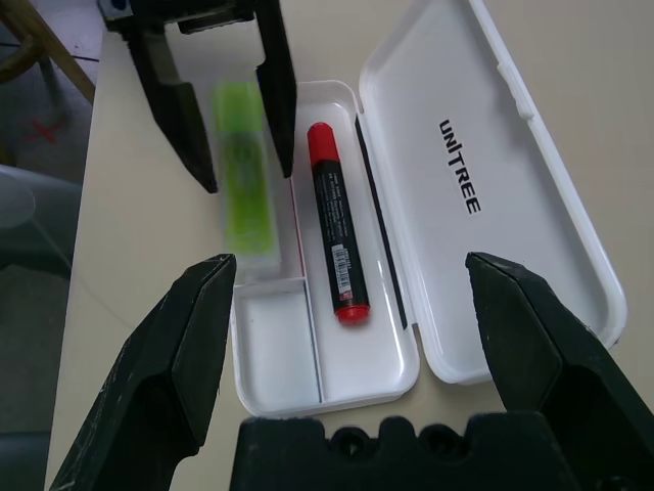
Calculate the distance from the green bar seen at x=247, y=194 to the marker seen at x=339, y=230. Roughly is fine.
5 cm

